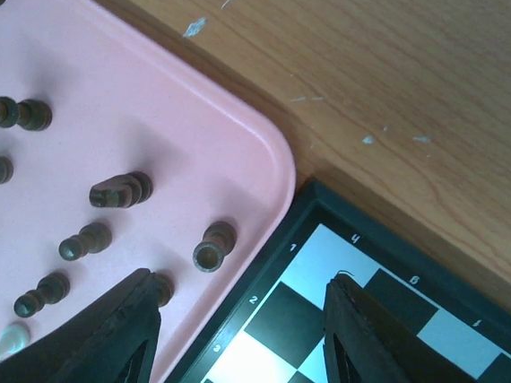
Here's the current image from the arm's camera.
Question: Tell me the distance between the camera and the pink tray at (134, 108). In centimetres, please.
Answer: 17.9 cm

Question: Is the pink tray leftward or rightward of the gripper?
Answer: left

Question: Distance between end-effector fingertips and the pawn at (54, 286)? In centimetres, please.
Answer: 13.8 cm

